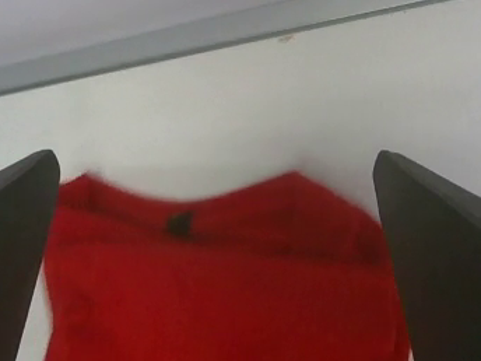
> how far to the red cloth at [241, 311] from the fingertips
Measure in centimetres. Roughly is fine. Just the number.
19
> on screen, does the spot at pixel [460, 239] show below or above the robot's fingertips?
below
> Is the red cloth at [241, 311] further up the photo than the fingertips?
no
